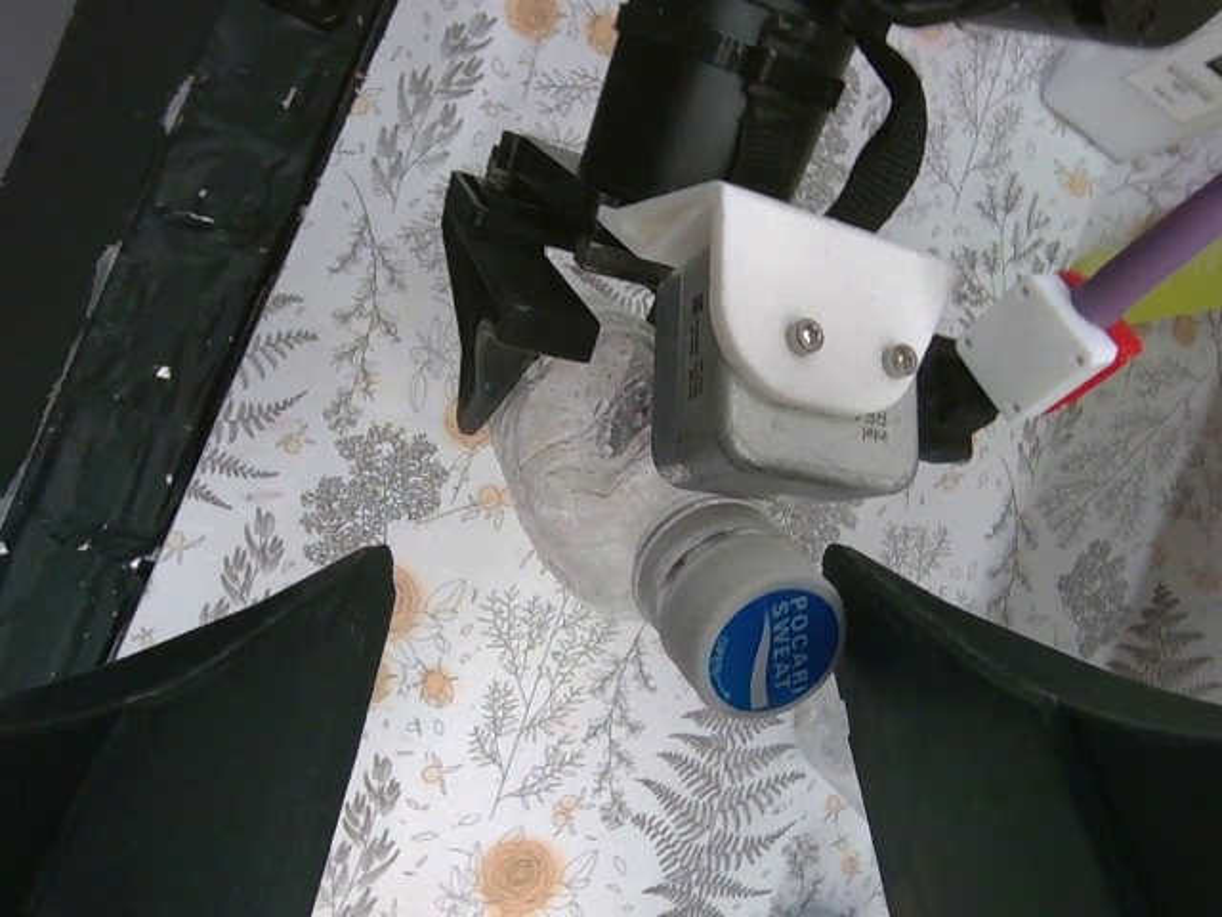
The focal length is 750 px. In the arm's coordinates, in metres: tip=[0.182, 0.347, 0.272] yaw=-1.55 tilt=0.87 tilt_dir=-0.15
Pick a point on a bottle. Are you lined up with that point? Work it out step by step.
Bottle: pixel (749, 619)
Spot straight below the gripper: (598, 558)
Error right in the image ≈ 0.019 m
Error up in the image ≈ -0.005 m
Image right, in the arm's axes = (cos(yaw), sin(yaw)) = (cos(-1.55), sin(-1.55)) = (0.021, -1.000)
Image up, in the arm's axes = (-sin(yaw), cos(yaw)) = (1.000, 0.021)
Move = error right · image right + error up · image up = 0.019 · (0.021, -1.000) + (-0.005) · (1.000, 0.021) = (-0.005, -0.019) m
Target = tip + move = (0.182, 0.347) + (-0.005, -0.019) = (0.177, 0.328) m
Distance to move = √((-0.005)² + (-0.019)²) = 0.01965 m
Lined up (within 0.02 m)? 0.01965 < 0.02, so yes
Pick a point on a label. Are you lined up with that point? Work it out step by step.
Label: pixel (774, 650)
Spot straight below the gripper: (598, 558)
Error right in the image ≈ 0.024 m
Error up in the image ≈ -0.010 m
Image right, in the arm's axes = (cos(yaw), sin(yaw)) = (cos(-1.55), sin(-1.55)) = (0.021, -1.000)
Image up, in the arm's axes = (-sin(yaw), cos(yaw)) = (1.000, 0.021)
Move = error right · image right + error up · image up = 0.024 · (0.021, -1.000) + (-0.010) · (1.000, 0.021) = (-0.009, -0.024) m
Target = tip + move = (0.182, 0.347) + (-0.009, -0.024) = (0.173, 0.323) m
Distance to move = √((-0.009)² + (-0.024)²) = 0.026 m
Lined up (within 0.02 m)? 0.026 ≥ 0.02, so no
